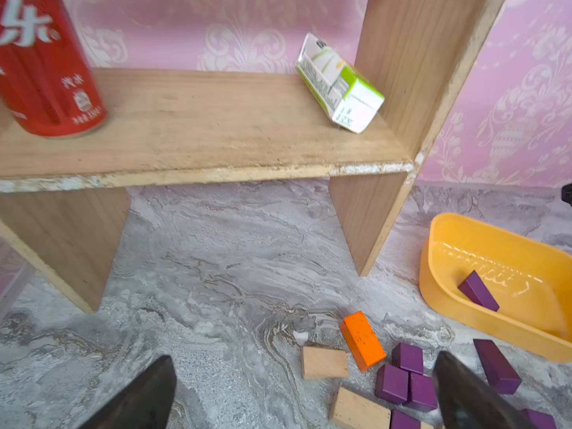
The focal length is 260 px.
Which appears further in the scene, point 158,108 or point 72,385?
point 72,385

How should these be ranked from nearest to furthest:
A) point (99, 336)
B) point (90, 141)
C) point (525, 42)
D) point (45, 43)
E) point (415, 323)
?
point (45, 43) < point (90, 141) < point (99, 336) < point (415, 323) < point (525, 42)

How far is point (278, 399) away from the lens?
0.31 m

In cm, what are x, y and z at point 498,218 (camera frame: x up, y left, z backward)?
(-0.8, -44.9, -52.1)

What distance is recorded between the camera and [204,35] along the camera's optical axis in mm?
430

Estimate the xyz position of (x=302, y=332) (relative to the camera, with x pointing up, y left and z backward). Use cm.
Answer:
(-15.2, -2.3, -36.0)

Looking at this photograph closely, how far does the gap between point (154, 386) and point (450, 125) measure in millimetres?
614

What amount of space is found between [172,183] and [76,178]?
69mm

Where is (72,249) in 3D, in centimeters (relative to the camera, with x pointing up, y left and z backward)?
(-3.8, 24.7, -32.7)

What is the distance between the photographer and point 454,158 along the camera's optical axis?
1.877 feet

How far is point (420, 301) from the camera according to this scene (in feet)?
1.30

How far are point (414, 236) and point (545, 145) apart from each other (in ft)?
1.26

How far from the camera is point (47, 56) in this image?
0.676ft

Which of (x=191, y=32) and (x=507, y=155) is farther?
(x=507, y=155)

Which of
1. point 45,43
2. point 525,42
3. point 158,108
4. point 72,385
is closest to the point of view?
point 45,43

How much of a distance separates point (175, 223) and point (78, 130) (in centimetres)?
24.4

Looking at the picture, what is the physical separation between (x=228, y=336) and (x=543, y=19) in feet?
2.14

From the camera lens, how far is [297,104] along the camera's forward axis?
1.057ft

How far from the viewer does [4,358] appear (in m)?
0.33

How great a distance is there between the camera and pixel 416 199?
546mm

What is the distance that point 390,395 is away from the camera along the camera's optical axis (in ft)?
0.96

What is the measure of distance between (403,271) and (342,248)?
108 millimetres
